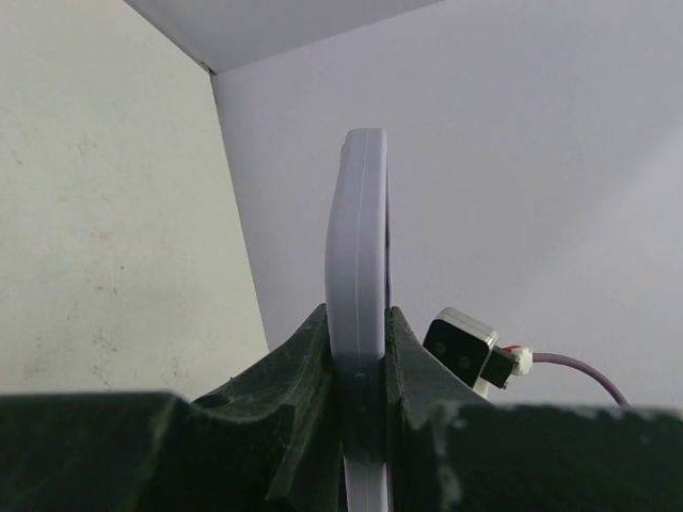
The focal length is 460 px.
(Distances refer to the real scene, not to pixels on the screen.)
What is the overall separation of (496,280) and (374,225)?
717 mm

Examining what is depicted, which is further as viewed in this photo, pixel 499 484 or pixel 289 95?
pixel 289 95

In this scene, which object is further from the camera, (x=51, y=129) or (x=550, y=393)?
(x=550, y=393)

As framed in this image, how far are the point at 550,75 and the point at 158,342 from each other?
0.738 metres

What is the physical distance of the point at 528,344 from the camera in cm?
75.0

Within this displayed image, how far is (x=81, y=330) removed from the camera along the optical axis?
0.418 meters

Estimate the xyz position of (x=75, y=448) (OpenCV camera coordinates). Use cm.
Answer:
(-1.9, 1.3, 3.3)

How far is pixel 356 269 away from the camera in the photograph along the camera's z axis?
9.6 centimetres

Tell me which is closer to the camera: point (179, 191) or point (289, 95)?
point (179, 191)

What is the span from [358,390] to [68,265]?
0.403 meters

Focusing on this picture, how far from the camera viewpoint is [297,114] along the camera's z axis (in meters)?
0.855

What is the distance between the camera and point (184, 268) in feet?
1.958

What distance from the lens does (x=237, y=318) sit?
0.699 metres

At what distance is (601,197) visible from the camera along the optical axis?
2.448 feet

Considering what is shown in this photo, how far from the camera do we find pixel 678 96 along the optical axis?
731mm

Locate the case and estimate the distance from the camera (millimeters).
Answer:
(359, 245), 96 millimeters

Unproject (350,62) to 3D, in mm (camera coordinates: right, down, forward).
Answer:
(18, -352, 843)

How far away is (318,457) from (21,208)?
15.85 inches
